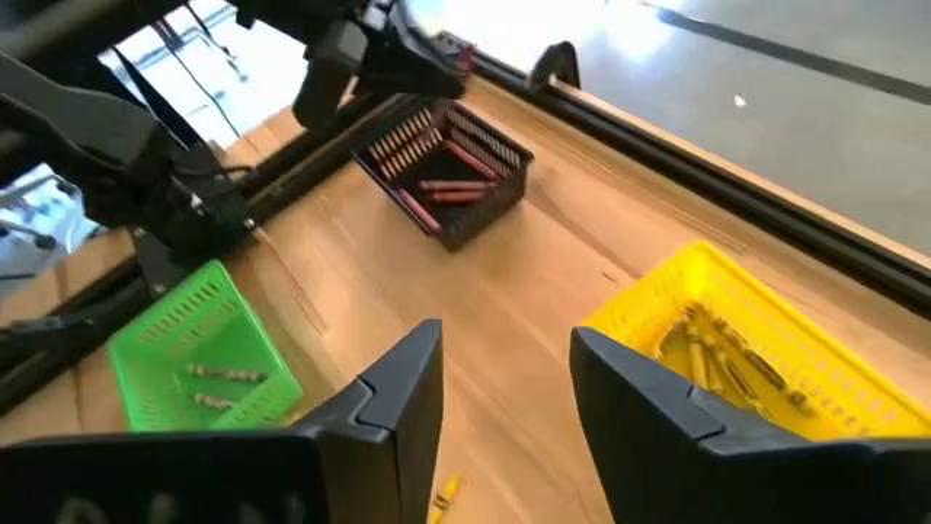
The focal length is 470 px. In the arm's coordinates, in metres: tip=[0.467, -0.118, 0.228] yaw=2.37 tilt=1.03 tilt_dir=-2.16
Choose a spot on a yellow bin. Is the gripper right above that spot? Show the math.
Yellow bin: pixel (858, 408)
Spot straight below the gripper: (600, 513)
Gap right in the picture ≈ 0.147 m
Gap up in the picture ≈ 0.040 m
Picture right, in the arm's axes = (cos(yaw), sin(yaw)) = (cos(2.37), sin(2.37)) = (-0.717, 0.697)
Picture up, in the arm's axes = (-sin(yaw), cos(yaw)) = (-0.697, -0.717)
Move = gap right × picture right + gap up × picture up = 0.147 × (-0.717, 0.697) + 0.040 × (-0.697, -0.717) = (-0.133, 0.074) m
Goal = tip + move = (0.467, -0.118) + (-0.133, 0.074) = (0.334, -0.044) m
Distance to move = √((-0.133)² + 0.074²) = 0.152 m
Lined up (within 0.02 m)? 0.152 ≥ 0.02, so no
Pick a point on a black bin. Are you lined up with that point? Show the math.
Black bin: pixel (409, 157)
Spot straight below the gripper: (600, 513)
Gap right in the picture ≈ -0.142 m
Gap up in the picture ≈ 0.334 m
Picture right, in the arm's axes = (cos(yaw), sin(yaw)) = (cos(2.37), sin(2.37)) = (-0.717, 0.697)
Picture up, in the arm's axes = (-sin(yaw), cos(yaw)) = (-0.697, -0.717)
Move = gap right × picture right + gap up × picture up = -0.142 × (-0.717, 0.697) + 0.334 × (-0.697, -0.717) = (-0.131, -0.338) m
Goal = tip + move = (0.467, -0.118) + (-0.131, -0.338) = (0.336, -0.456) m
Distance to move = √((-0.131)² + (-0.338)²) = 0.362 m
Lined up (within 0.02 m)? 0.362 ≥ 0.02, so no
